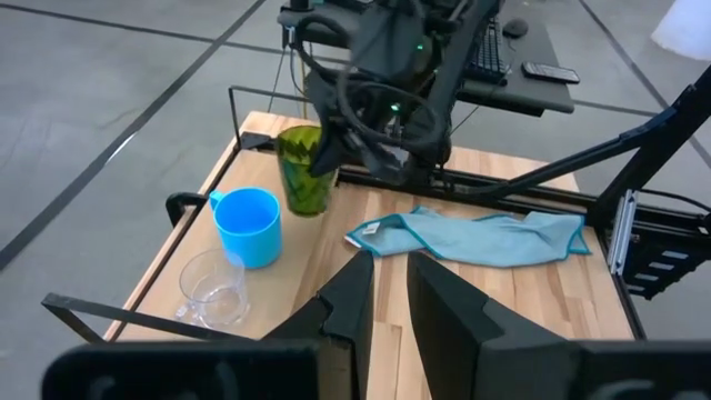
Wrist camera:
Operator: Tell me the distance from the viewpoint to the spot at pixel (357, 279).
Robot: 83 millimeters
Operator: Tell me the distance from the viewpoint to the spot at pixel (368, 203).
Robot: 718 millimeters
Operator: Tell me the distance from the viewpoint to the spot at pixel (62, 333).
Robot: 1282 millimeters
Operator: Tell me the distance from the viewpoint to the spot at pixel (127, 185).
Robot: 1812 millimeters
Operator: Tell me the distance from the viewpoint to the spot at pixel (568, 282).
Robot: 636 millimeters
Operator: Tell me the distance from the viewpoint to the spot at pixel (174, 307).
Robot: 508 millimeters
